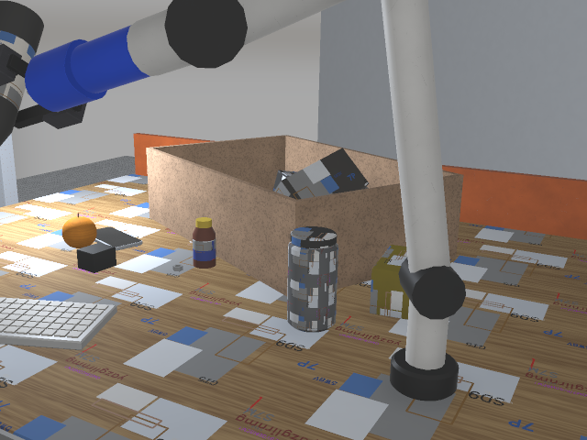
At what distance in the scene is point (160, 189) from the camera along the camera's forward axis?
1460 millimetres

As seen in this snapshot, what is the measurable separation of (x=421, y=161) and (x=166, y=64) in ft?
1.02

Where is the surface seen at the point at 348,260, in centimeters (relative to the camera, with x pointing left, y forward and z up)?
(-9.7, 112.6, -7.1)

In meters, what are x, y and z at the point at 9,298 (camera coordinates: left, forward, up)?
(0.453, 1.016, -0.125)

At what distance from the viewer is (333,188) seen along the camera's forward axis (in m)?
1.22

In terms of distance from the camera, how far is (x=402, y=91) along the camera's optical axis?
27.48 inches

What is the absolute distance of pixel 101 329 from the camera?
95.4cm

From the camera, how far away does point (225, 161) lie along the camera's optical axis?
1616mm

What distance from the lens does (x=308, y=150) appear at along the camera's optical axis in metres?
1.63

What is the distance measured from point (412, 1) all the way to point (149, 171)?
3.152 ft

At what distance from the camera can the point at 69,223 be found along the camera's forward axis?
1.28 metres

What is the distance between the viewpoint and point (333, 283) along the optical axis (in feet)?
3.11

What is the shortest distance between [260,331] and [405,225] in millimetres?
316

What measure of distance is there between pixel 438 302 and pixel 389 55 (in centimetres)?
28.8

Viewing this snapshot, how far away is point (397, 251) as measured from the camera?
1.09m

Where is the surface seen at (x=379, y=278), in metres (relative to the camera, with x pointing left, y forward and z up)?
(-0.134, 1.007, -0.091)
